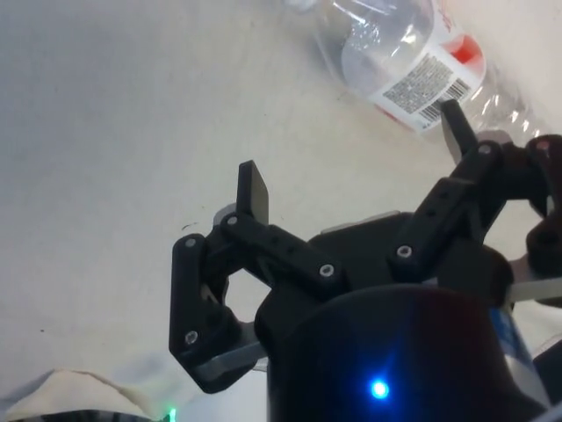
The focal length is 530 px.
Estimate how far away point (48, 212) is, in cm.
41.3
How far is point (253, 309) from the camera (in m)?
0.562
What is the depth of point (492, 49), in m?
0.355
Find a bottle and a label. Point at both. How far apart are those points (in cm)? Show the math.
Bottle: pixel (399, 53), depth ≈ 27.8 cm
Label: pixel (448, 70), depth ≈ 28.8 cm
Offset in the image plane ≈ 2.9 cm
Depth offset = 28.8 - 27.8 = 1.0 cm
Distance = sqrt(offset in the image plane^2 + depth offset^2) = sqrt(2.9^2 + 1.0^2) = 3.1 cm
